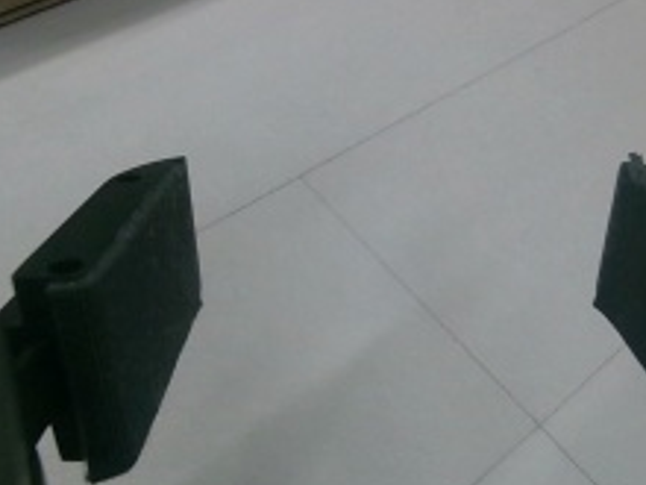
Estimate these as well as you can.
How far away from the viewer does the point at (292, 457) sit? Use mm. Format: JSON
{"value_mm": 137}
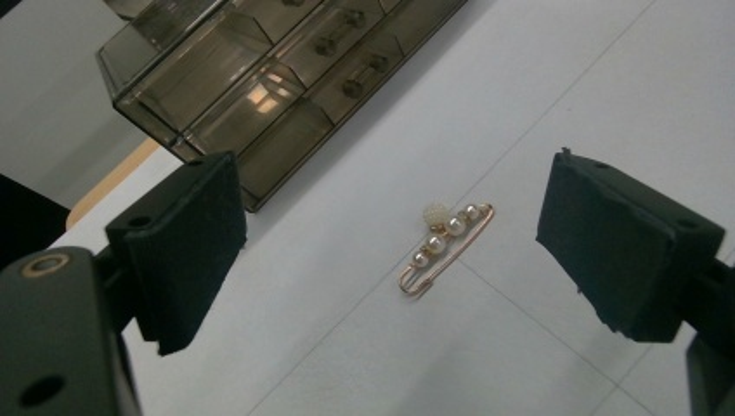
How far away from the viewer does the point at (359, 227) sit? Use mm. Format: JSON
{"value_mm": 204}
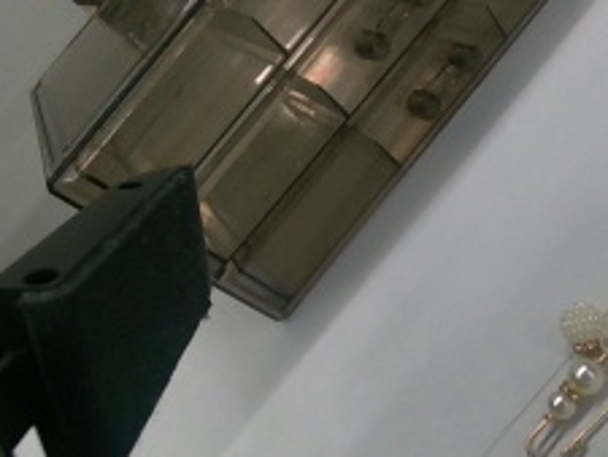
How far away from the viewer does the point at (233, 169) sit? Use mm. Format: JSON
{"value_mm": 214}
